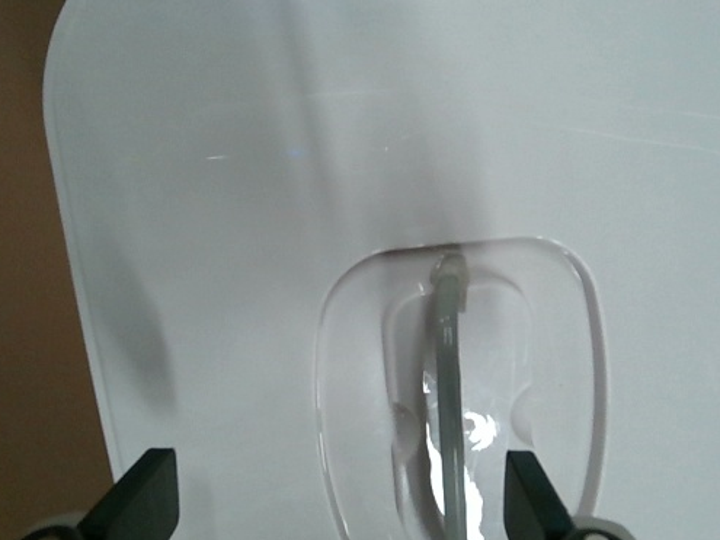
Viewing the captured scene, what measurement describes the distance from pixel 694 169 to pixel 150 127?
0.576 feet

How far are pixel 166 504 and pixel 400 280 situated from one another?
9.5 cm

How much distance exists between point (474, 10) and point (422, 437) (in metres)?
0.141

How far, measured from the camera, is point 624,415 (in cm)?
20.1

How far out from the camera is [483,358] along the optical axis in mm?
193

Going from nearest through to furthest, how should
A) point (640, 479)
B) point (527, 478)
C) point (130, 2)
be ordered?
point (527, 478)
point (130, 2)
point (640, 479)

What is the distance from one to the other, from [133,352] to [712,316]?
20.0 cm

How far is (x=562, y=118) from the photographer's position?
7.01 inches

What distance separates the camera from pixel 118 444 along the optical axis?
0.618 feet

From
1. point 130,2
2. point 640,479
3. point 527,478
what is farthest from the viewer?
point 640,479

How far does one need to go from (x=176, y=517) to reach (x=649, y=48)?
0.197 meters

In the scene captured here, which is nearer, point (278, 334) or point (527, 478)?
point (527, 478)

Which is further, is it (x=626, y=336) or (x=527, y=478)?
(x=626, y=336)

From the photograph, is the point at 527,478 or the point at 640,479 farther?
the point at 640,479

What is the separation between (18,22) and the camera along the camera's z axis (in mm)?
163

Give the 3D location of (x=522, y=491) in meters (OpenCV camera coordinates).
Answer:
(0.037, 0.051, 0.127)

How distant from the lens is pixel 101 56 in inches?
6.57

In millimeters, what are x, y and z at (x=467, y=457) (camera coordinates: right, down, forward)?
(39, 67, 199)

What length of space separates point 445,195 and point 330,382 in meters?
0.073

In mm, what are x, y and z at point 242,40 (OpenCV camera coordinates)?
(-35, -68, 167)

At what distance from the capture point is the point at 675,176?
0.604ft

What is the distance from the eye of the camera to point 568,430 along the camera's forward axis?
20.1 centimetres

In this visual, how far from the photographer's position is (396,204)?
0.180m
